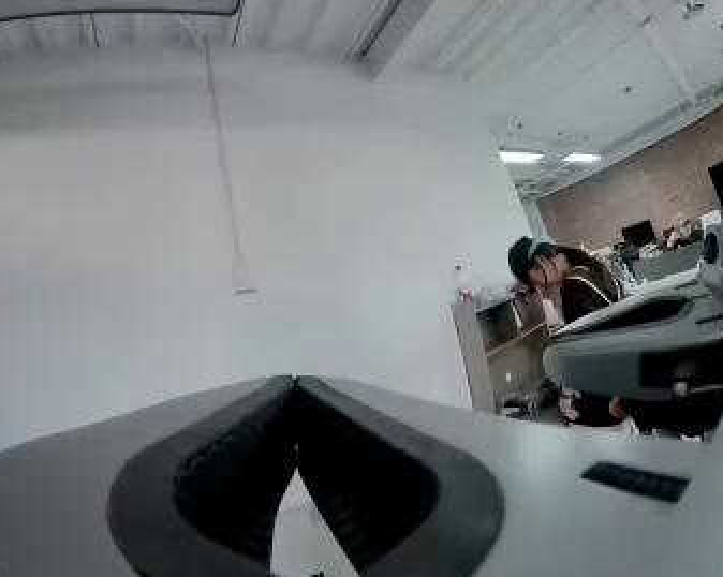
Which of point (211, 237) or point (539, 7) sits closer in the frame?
point (211, 237)

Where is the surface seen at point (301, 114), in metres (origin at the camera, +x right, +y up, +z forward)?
(-0.280, 0.858, 1.429)

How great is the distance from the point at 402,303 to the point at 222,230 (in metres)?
0.864

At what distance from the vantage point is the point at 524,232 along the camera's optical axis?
7.024 ft

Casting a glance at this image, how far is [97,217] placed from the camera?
928 millimetres

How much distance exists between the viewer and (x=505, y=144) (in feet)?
11.735

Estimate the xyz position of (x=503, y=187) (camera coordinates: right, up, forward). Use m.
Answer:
(0.991, 0.655, 2.125)

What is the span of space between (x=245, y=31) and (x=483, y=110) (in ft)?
6.348

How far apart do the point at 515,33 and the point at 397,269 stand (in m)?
1.968

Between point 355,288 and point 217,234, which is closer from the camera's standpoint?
point 217,234

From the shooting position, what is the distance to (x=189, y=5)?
0.716m

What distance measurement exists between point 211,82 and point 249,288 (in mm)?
1011

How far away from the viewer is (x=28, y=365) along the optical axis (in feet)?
2.521

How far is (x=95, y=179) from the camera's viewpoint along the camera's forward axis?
0.929 meters

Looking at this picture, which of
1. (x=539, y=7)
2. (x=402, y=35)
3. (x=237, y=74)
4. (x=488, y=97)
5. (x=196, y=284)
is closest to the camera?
(x=196, y=284)

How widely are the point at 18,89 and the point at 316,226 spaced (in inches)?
60.32

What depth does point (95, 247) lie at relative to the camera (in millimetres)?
918

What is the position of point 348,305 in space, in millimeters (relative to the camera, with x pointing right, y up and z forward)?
(-53, -74, 1396)

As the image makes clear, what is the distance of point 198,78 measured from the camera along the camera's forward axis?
3.884 ft

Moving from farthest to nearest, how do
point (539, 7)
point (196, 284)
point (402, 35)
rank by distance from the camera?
1. point (539, 7)
2. point (402, 35)
3. point (196, 284)

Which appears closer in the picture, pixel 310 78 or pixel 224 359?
pixel 224 359

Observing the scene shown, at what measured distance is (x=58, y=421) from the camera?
804 mm

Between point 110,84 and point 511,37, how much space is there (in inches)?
102.58
